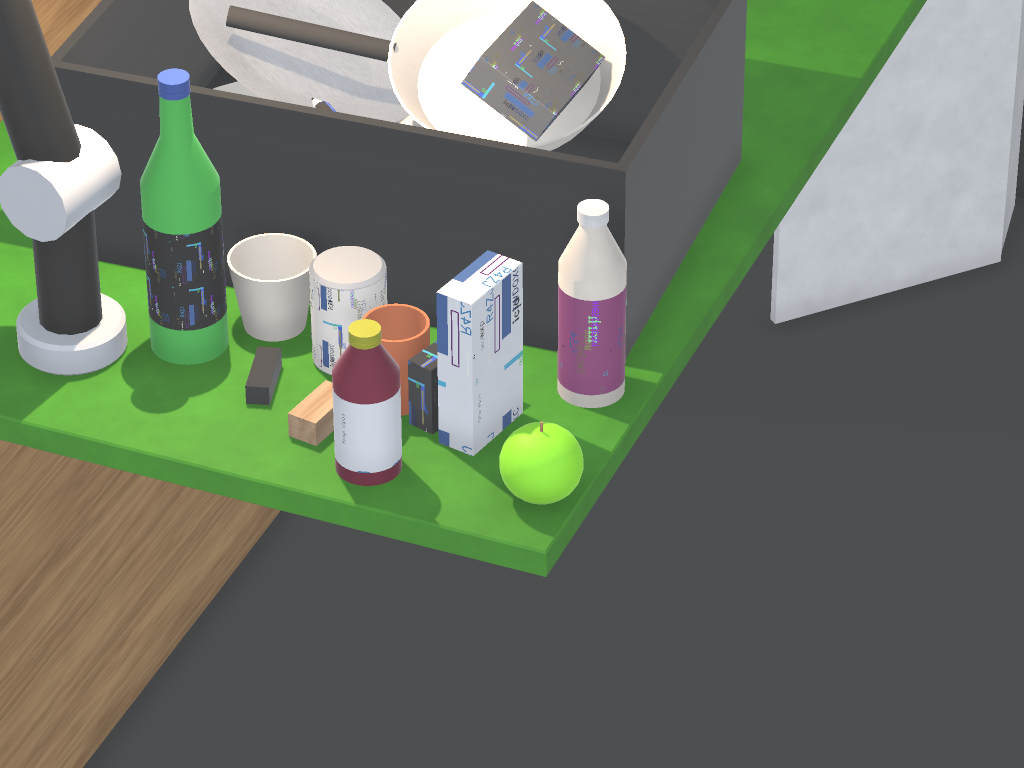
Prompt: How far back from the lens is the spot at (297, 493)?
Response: 3.57 metres

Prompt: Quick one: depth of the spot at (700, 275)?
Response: 3.86 metres

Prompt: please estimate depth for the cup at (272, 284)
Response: 3.71 metres

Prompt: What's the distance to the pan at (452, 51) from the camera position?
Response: 3.92 metres

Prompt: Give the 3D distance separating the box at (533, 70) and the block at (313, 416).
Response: 0.43 metres

